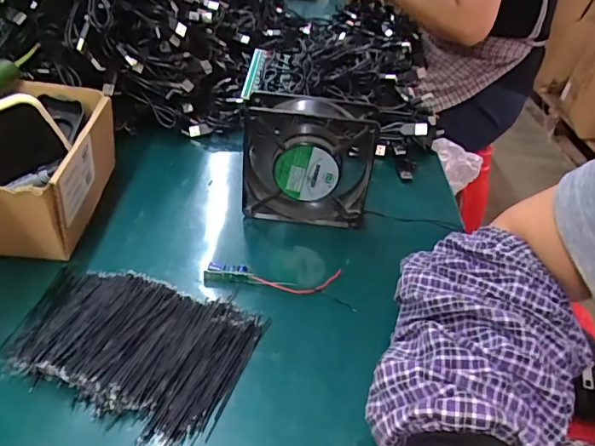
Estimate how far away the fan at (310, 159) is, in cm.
47.5
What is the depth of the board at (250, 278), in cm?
42.5
